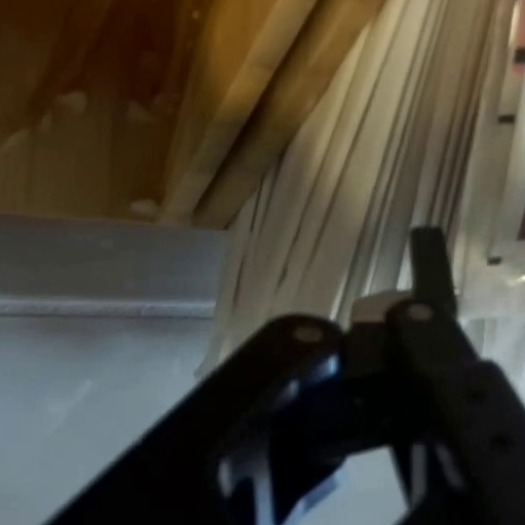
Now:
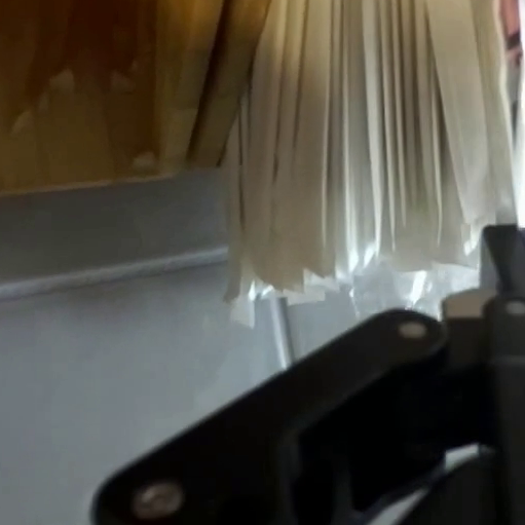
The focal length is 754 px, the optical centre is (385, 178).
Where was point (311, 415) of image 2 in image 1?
on the gripper
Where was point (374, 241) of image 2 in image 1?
hidden
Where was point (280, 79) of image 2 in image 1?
[312, 184]
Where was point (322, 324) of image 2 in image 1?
hidden
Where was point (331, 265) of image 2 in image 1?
hidden
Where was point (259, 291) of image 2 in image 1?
hidden
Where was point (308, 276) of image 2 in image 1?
hidden
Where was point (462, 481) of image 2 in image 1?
on the gripper
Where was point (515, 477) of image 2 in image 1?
on the gripper
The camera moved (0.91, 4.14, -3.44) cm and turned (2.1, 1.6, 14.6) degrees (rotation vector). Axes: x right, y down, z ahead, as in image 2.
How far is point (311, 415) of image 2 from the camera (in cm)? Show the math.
Match in image 1: it moves with the camera, so can't triangulate
Depth ≈ 9.9 cm
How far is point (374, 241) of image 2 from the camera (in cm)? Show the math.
Match in image 1: hidden, so can't triangulate
Depth ≈ 23.2 cm
